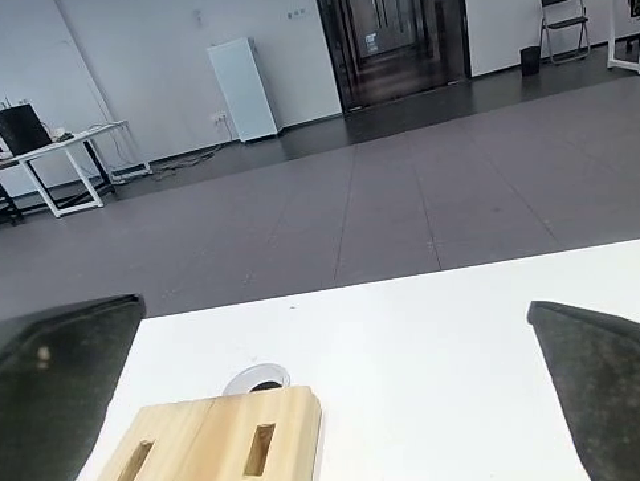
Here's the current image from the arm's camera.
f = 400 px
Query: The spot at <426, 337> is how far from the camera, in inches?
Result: 12.7 in.
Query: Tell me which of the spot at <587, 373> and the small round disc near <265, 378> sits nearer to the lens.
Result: The spot at <587, 373>.
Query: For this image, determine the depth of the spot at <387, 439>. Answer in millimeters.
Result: 245 mm.
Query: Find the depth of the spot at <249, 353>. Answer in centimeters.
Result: 37.1 cm.
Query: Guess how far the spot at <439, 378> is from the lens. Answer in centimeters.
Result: 28.0 cm.
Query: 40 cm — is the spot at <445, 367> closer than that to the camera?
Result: Yes.
